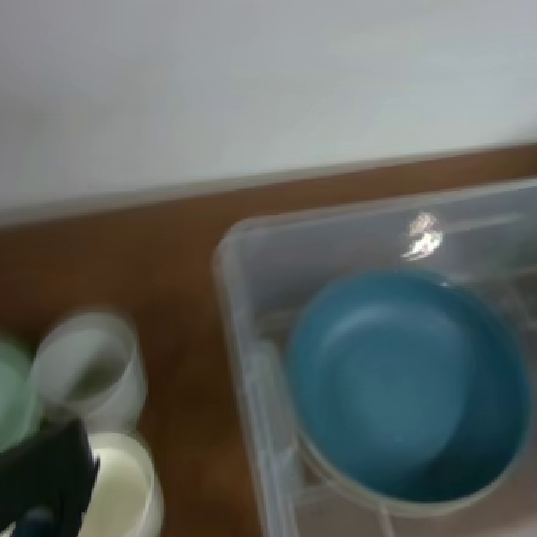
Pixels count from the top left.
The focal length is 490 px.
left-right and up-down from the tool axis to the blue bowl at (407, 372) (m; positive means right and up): [0.071, -0.201]
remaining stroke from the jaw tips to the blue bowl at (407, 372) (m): 0.278
